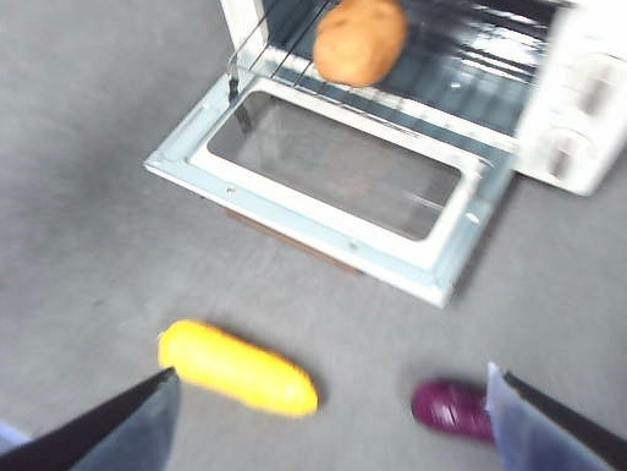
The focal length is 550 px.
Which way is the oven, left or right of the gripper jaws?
right
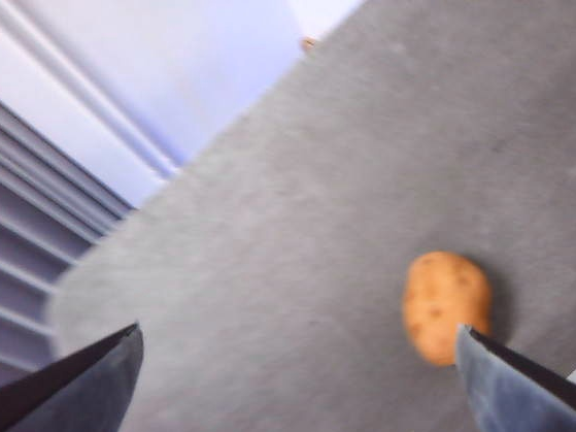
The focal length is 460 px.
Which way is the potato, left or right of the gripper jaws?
right
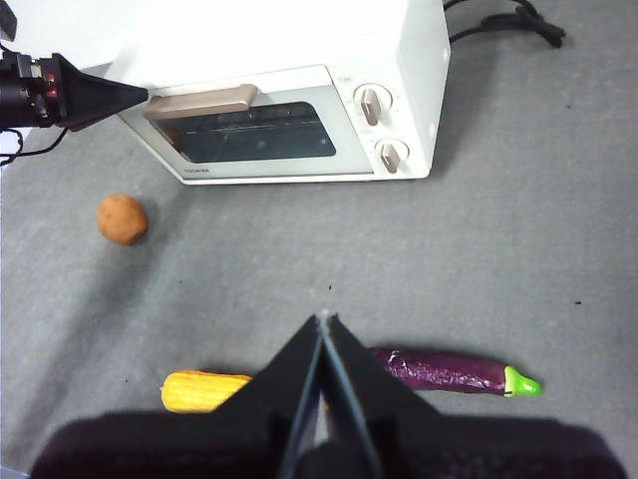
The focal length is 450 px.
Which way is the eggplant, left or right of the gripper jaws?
right
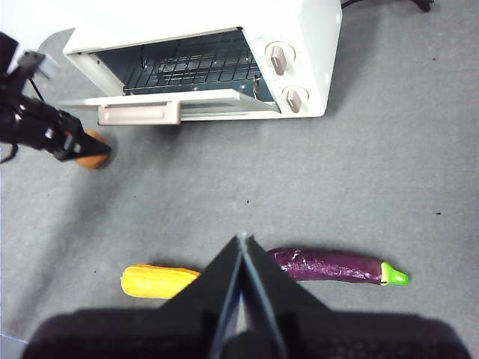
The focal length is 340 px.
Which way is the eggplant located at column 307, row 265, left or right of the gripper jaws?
right
